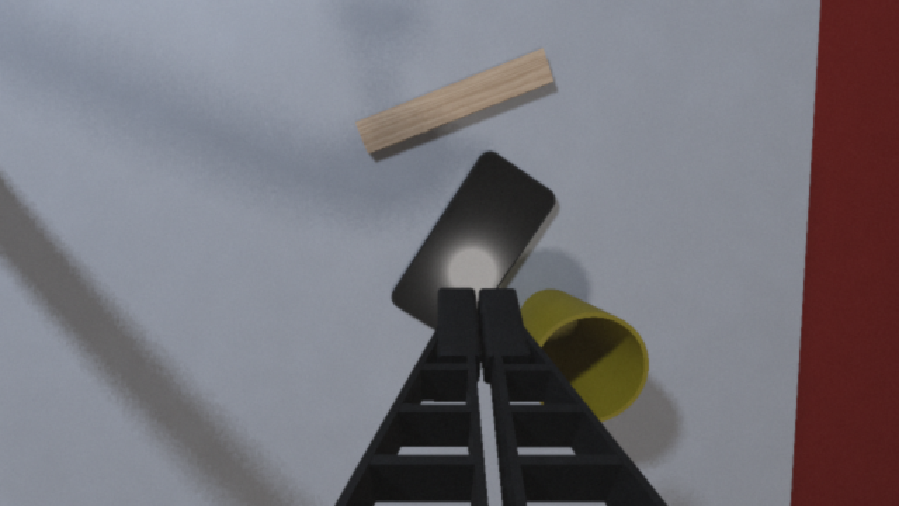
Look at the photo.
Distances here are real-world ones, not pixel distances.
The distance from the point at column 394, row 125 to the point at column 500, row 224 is 111 mm.
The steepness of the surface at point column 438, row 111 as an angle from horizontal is 0°.
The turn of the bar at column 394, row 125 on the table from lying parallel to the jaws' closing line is 22°.
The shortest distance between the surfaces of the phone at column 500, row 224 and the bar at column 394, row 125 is 31 mm.
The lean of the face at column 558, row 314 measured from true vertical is 6°.
